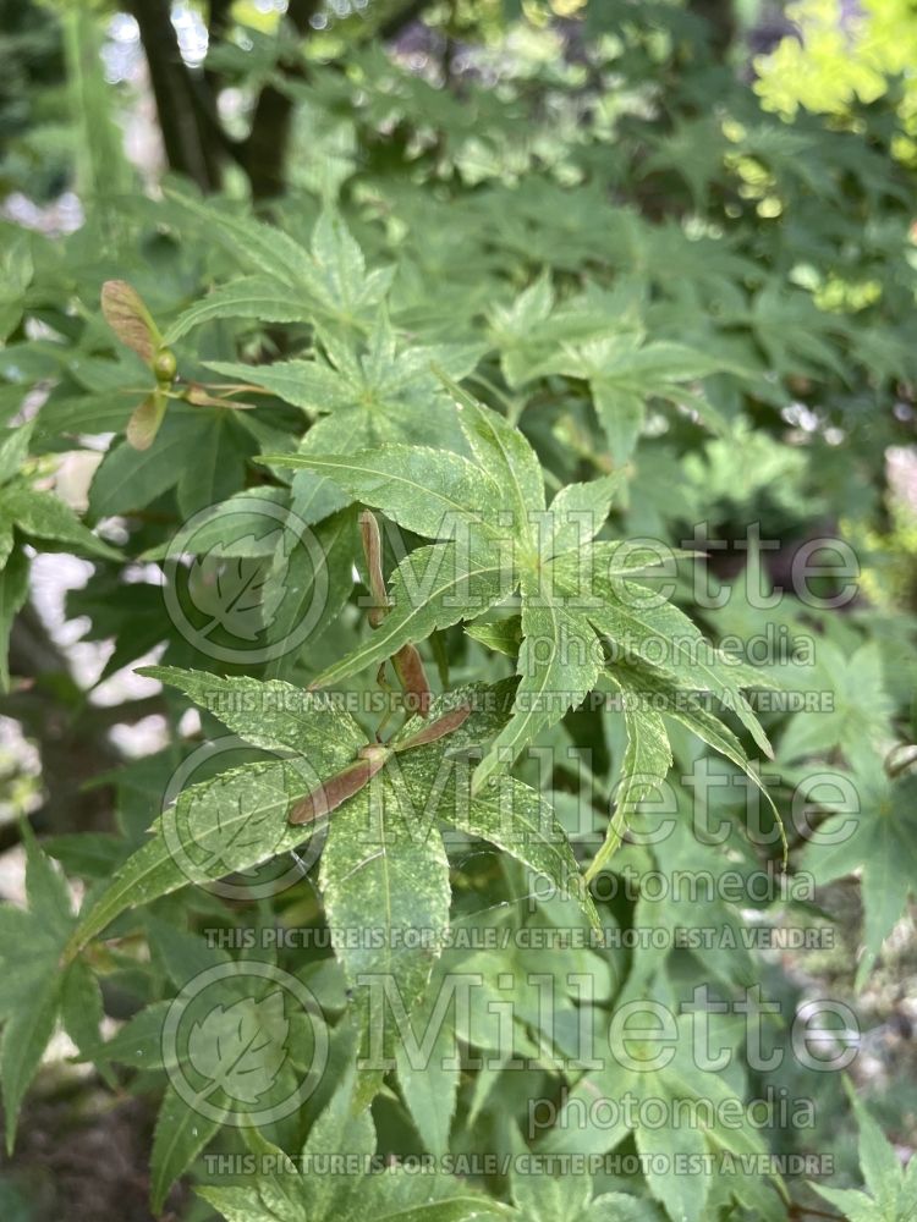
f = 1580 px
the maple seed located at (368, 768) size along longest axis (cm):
3
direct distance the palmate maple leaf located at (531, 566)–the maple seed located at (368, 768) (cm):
3
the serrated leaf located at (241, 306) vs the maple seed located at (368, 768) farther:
serrated leaf
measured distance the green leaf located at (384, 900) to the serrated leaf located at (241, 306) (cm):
10
